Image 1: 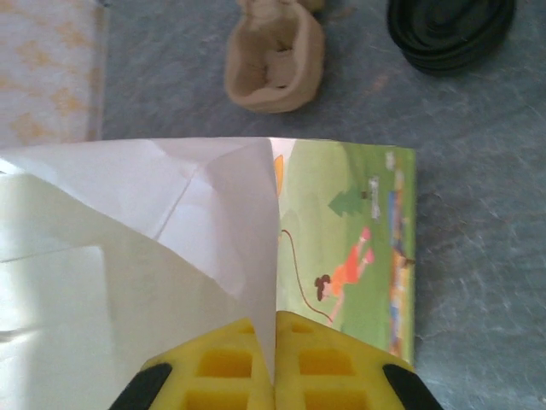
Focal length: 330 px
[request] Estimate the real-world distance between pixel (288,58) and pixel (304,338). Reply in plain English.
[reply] It's about 35.8 cm.
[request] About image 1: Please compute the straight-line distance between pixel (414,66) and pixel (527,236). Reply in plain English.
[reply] Roughly 17.4 cm.
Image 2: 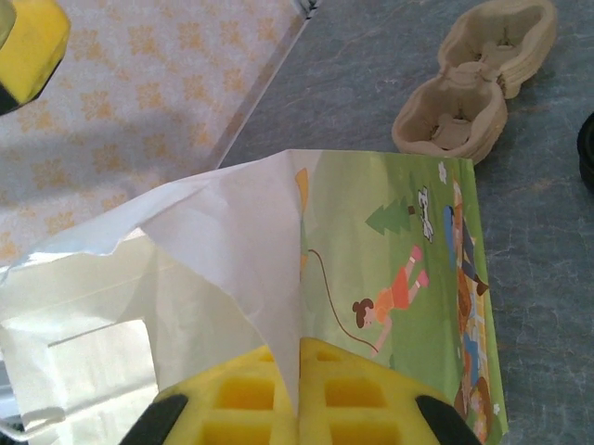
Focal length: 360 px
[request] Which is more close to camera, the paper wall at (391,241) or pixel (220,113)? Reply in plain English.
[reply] Going with the paper wall at (391,241).
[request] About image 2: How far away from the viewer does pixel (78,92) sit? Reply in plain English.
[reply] The camera is 60.2 cm from pixel (78,92).
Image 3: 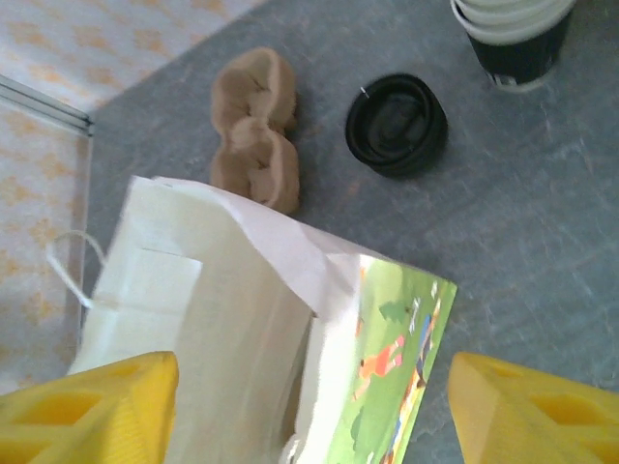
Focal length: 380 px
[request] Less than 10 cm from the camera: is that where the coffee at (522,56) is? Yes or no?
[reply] No.
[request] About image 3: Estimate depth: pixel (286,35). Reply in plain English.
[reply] 53.3 cm from the camera.
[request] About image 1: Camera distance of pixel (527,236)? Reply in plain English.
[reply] That's 26.8 cm.
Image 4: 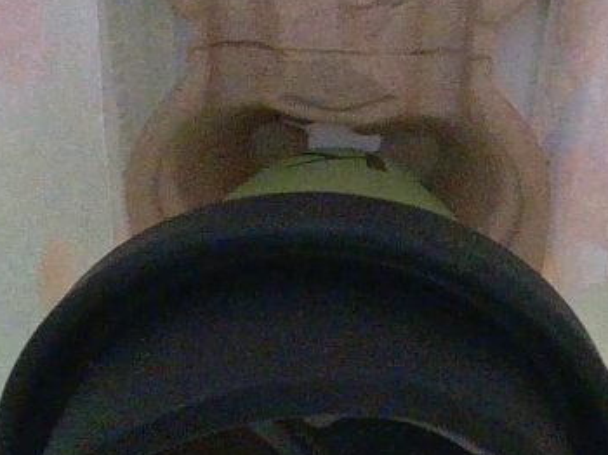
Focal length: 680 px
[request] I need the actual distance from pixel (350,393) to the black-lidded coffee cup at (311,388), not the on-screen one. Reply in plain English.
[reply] Around 0.4 cm, point to point.
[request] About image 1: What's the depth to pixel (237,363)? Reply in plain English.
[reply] It's 7.1 cm away.
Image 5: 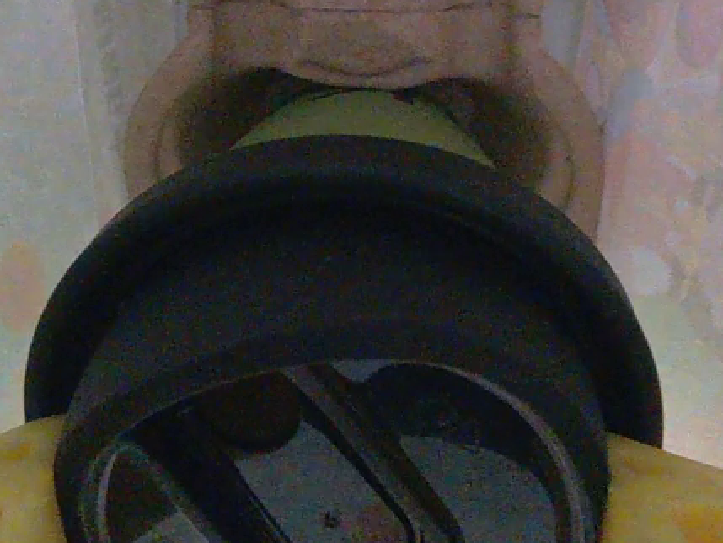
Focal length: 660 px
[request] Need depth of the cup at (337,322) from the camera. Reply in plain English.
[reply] Maybe 6.3 cm.
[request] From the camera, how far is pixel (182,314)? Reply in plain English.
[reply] Depth: 7.0 cm.
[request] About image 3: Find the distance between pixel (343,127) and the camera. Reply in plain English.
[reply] 45.3 cm or so.
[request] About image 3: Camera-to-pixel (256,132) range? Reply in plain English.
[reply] Roughly 43.6 cm from the viewpoint.
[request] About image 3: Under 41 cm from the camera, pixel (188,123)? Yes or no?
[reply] No.
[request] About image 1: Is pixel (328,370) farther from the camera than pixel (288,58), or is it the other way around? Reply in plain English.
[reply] The farther one is pixel (288,58).
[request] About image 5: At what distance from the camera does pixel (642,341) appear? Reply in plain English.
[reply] 8.8 cm, roughly.
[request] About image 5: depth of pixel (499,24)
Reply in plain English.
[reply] It's about 15.5 cm away.
